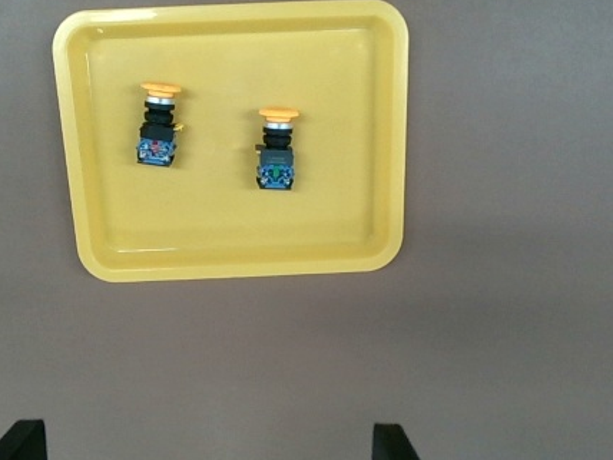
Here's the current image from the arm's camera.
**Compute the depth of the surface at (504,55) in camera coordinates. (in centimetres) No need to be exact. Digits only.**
57

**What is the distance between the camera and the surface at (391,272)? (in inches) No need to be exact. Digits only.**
24

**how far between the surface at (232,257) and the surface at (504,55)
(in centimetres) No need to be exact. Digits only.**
34

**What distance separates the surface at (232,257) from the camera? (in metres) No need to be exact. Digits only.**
0.58

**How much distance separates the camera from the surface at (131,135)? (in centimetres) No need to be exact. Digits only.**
55

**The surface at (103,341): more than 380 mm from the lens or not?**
Yes

